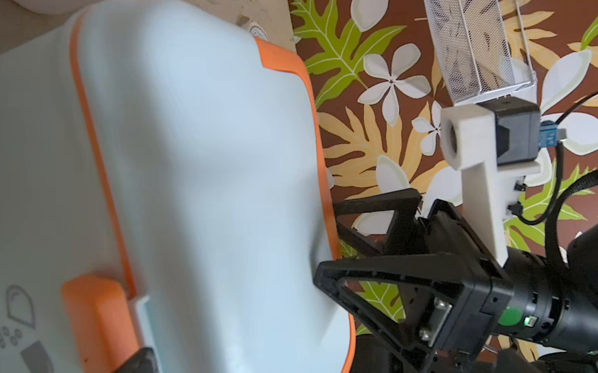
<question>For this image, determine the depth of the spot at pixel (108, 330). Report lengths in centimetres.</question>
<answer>11.6 cm</answer>
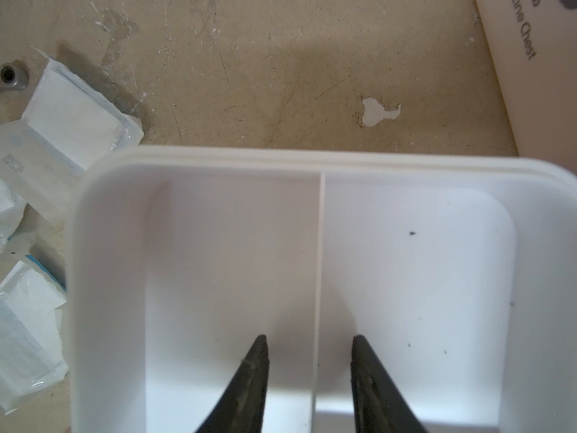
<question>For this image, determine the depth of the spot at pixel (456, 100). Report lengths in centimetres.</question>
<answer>17.4 cm</answer>
